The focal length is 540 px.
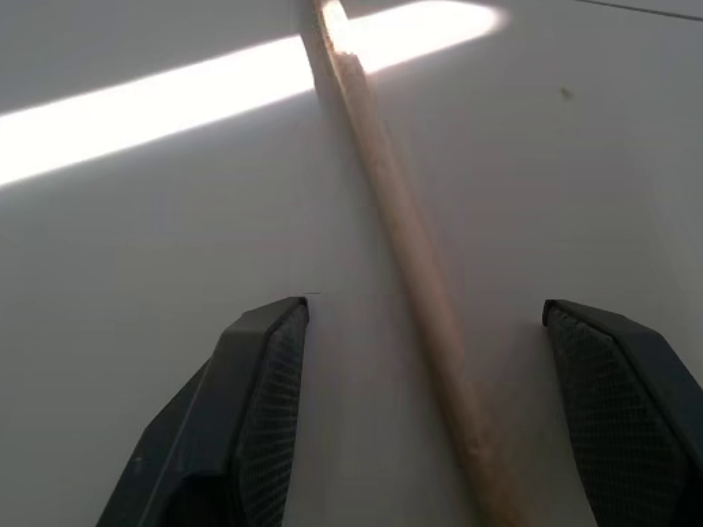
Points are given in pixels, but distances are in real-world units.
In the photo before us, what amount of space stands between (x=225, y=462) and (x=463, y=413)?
4.7 centimetres

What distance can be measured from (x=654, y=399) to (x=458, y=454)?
3.8 centimetres

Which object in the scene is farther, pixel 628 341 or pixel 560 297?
pixel 560 297

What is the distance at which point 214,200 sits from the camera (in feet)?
0.39

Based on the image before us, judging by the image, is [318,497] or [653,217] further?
[653,217]

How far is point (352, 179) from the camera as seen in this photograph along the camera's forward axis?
0.12 m

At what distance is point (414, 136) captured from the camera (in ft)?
0.41

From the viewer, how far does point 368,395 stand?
97 millimetres

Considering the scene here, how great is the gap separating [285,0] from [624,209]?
104 mm

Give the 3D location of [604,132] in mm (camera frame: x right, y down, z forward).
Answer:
(60, -31, 127)

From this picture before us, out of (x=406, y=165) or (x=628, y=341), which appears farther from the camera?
(x=406, y=165)

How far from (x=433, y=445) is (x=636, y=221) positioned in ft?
0.21

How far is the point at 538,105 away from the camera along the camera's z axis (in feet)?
0.43

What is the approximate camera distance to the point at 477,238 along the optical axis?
10.9 cm

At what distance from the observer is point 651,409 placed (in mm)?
64

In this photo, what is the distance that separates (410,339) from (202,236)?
0.156 ft

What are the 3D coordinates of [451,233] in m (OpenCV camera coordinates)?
(0.020, -0.006, 0.110)

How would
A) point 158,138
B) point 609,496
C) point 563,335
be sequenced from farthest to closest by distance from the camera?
point 158,138 > point 563,335 > point 609,496

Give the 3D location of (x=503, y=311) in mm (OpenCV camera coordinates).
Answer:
(29, 9, 102)

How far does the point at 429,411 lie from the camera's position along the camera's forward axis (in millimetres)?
96

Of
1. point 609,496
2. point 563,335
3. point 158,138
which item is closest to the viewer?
point 609,496

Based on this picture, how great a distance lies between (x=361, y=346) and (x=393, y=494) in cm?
2.7

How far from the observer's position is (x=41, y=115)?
13.3 cm
